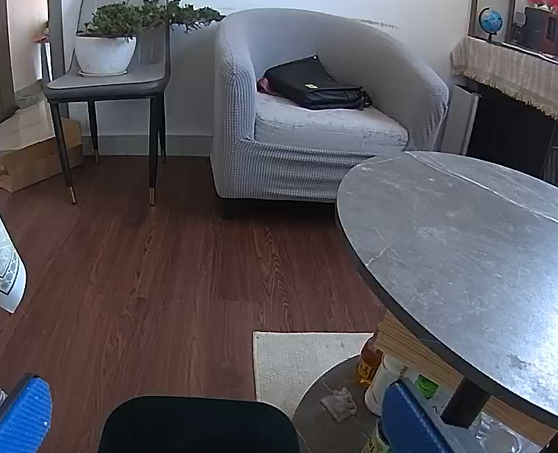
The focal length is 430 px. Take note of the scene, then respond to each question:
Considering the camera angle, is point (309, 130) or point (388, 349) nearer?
point (388, 349)

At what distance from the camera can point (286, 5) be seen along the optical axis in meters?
1.577

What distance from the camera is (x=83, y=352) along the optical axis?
2.727 feet

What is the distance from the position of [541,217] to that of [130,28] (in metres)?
1.212

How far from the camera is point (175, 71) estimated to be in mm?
1641

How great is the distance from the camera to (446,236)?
0.373 metres

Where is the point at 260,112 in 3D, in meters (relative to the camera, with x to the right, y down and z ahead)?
(-0.047, -0.335, 1.223)

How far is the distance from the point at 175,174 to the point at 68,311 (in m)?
0.845

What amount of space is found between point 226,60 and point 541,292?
97.9cm

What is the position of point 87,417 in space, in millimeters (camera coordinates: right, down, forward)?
(-357, 364, 693)

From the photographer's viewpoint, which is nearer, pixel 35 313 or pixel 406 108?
pixel 35 313

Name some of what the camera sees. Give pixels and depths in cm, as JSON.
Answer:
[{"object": "brown wood-plank floor", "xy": [134, 273], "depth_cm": 109.7}, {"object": "round grey marble-top table", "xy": [523, 287], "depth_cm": 31.7}, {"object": "crumpled white paper wad", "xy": [339, 401], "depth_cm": 65.4}]

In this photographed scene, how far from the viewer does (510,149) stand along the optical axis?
1661 millimetres

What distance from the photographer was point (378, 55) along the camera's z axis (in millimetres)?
1408

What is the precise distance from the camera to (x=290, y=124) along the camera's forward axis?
1.195 meters

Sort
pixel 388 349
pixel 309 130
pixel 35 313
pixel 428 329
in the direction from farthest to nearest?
pixel 309 130
pixel 35 313
pixel 388 349
pixel 428 329

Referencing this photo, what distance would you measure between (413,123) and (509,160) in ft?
2.441

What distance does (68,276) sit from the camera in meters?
1.049
